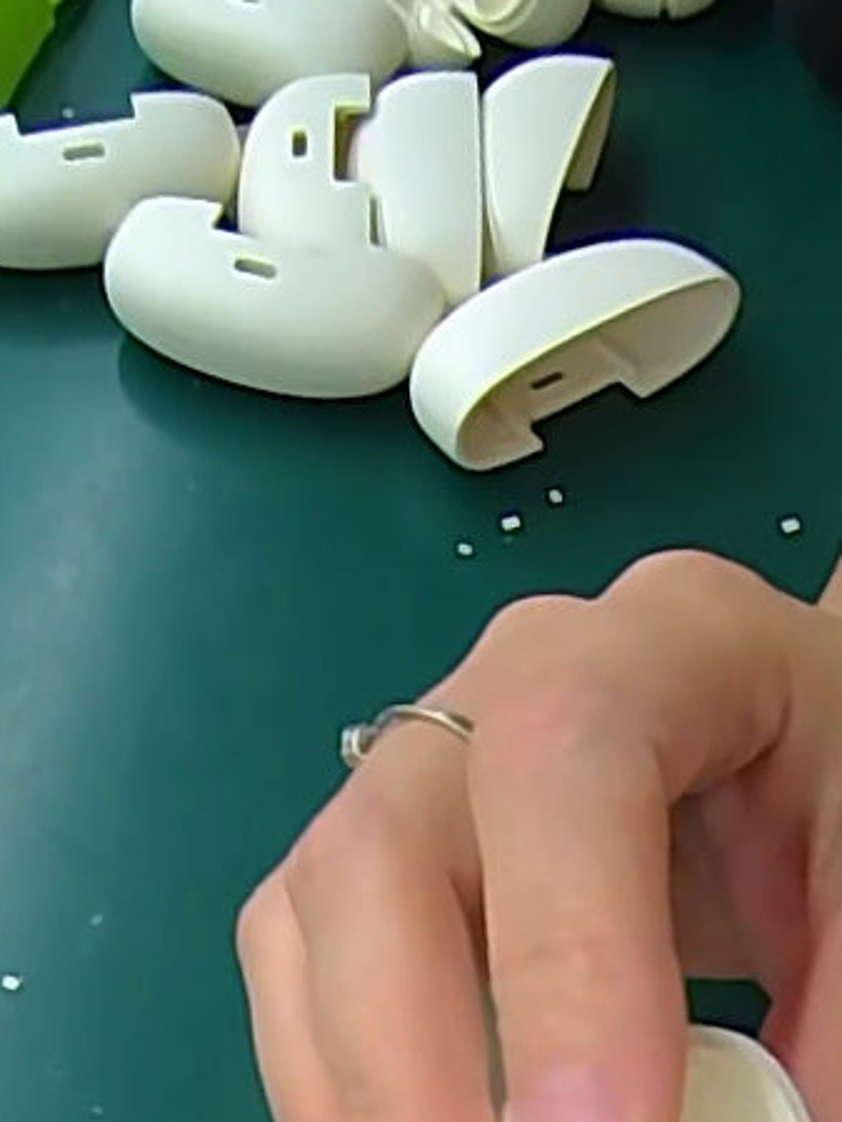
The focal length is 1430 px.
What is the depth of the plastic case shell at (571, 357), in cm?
28.4
